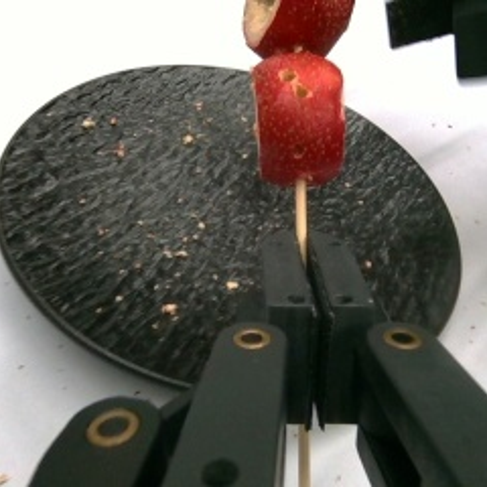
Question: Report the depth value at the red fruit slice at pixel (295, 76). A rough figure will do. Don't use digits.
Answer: nine centimetres

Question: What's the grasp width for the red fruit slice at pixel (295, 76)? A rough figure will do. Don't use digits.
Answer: two centimetres

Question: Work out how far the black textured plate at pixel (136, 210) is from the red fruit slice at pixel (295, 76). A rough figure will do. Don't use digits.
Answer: twelve centimetres

